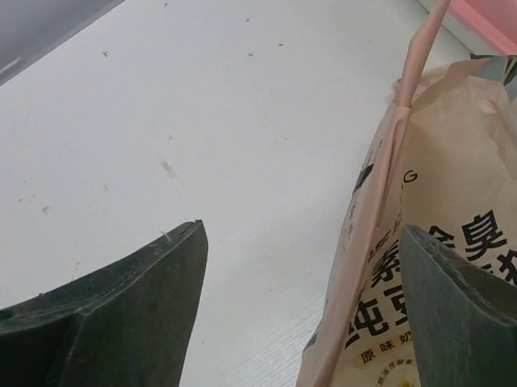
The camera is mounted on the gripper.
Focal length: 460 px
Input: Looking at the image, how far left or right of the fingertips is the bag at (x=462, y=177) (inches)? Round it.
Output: Right by 3 in.
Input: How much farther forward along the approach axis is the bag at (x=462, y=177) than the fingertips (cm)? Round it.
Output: 6 cm.
